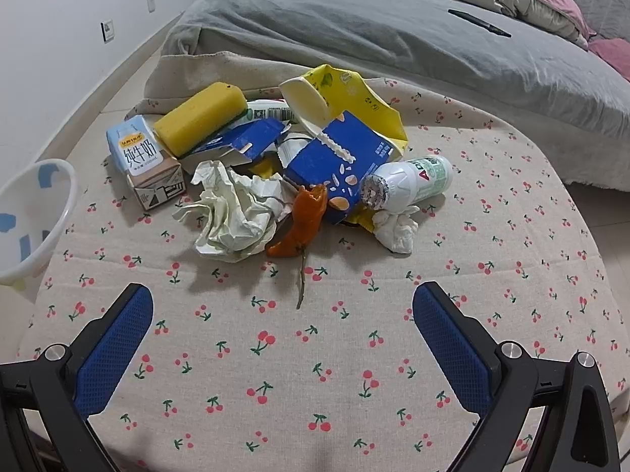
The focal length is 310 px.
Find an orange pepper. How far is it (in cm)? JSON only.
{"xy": [300, 226], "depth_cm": 22.1}
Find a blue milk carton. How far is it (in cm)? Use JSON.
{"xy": [141, 160], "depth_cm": 26.8}
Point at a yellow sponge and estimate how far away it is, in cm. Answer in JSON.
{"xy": [201, 122], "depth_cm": 27.4}
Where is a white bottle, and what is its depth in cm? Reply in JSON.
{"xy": [409, 180], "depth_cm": 21.8}
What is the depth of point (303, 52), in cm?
33.8
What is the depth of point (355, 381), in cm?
17.2
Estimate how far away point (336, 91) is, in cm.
29.4
